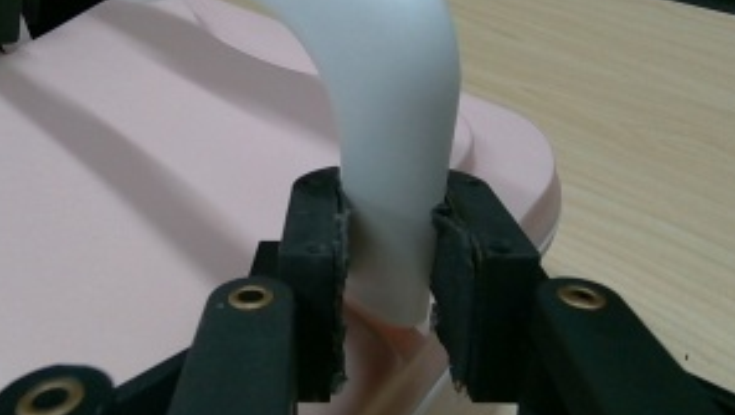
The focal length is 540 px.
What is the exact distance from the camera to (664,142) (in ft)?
1.14

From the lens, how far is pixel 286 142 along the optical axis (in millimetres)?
173

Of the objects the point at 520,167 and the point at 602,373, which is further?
the point at 520,167

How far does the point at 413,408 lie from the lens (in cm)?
11.1

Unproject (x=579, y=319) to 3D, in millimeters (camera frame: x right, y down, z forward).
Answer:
(26, 13, 67)

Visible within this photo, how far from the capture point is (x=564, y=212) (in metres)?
0.32

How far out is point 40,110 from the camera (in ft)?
0.61

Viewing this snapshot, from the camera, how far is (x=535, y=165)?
0.546ft

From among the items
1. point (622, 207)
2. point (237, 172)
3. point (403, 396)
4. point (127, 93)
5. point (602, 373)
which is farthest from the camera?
point (622, 207)

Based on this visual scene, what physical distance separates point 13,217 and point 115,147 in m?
0.04

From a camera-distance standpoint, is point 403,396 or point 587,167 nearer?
point 403,396

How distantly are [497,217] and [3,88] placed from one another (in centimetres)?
19.8

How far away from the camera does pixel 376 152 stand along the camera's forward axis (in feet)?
0.28

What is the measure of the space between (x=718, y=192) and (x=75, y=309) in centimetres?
33.5

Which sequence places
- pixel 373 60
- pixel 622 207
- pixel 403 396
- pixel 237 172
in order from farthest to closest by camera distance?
pixel 622 207 → pixel 237 172 → pixel 403 396 → pixel 373 60

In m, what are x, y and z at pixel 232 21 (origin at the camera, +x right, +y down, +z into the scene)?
(-0.056, -0.077, 0.216)

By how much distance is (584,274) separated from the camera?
29.2cm

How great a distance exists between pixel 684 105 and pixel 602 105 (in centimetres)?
5.2

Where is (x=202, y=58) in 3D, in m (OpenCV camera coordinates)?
(-0.064, -0.058, 0.202)

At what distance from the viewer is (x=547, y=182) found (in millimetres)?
162

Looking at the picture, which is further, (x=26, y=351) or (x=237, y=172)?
(x=237, y=172)

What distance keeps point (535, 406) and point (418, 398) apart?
4.1 centimetres

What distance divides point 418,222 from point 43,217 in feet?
0.40
